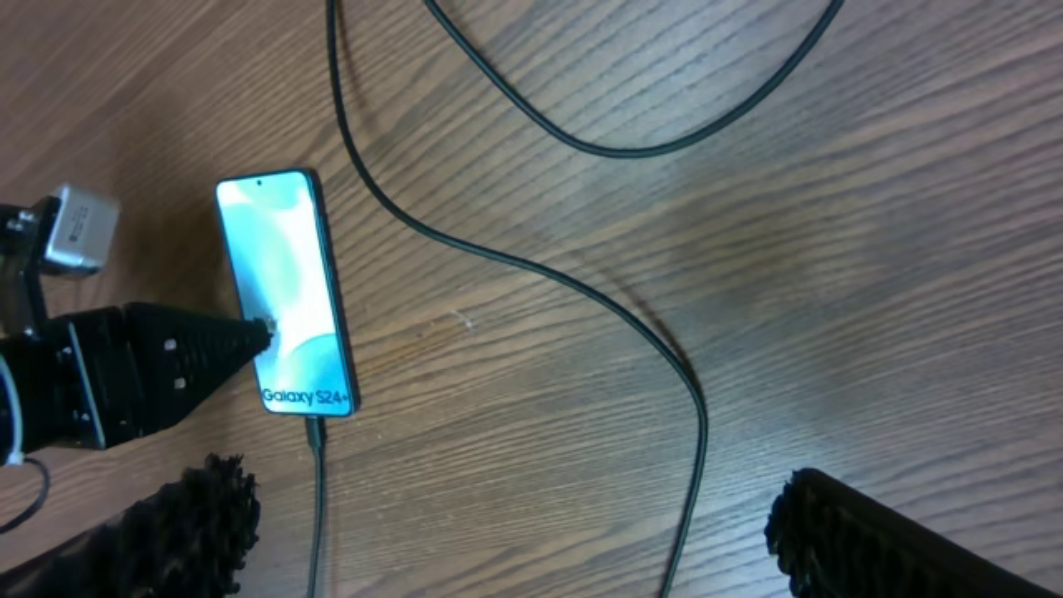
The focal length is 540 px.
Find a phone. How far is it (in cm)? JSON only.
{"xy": [271, 205], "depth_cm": 32.7}
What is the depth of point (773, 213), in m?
0.253
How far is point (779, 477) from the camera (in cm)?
28.1
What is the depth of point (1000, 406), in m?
0.243
